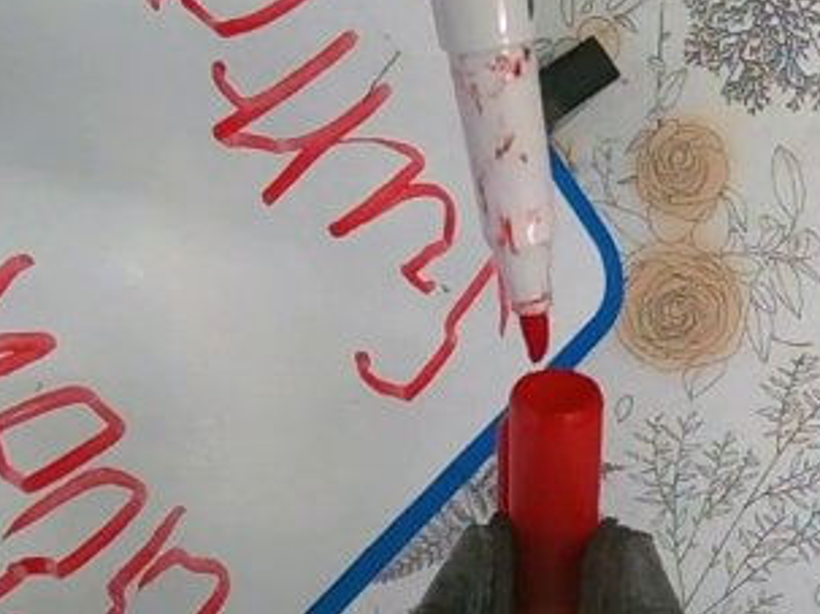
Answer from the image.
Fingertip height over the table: 21 cm
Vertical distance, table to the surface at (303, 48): 6 cm
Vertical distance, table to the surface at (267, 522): 12 cm
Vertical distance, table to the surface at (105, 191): 11 cm
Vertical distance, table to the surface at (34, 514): 15 cm
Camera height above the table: 34 cm
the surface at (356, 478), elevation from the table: 10 cm
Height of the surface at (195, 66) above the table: 8 cm
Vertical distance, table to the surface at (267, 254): 9 cm
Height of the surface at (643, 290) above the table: 0 cm
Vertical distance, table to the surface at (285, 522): 12 cm
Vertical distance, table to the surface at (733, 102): 0 cm
